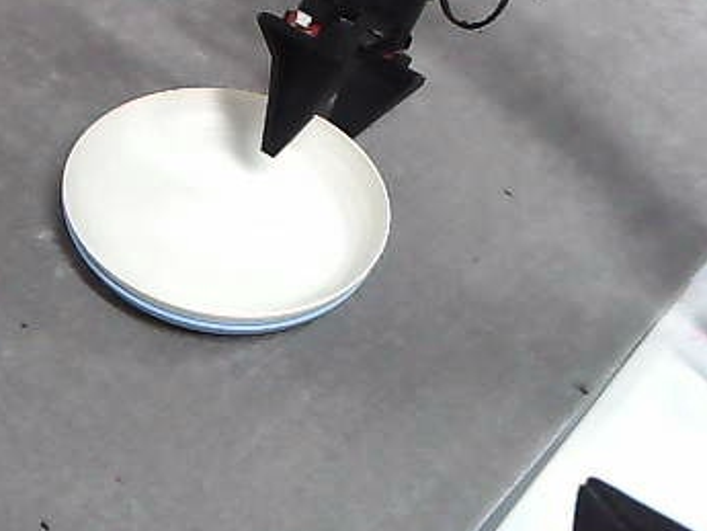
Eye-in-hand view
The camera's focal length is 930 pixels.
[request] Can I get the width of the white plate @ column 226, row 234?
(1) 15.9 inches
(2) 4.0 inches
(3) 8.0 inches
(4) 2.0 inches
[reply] 3
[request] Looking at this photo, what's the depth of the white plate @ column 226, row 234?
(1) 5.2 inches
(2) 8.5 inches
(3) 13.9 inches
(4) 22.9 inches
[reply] 4
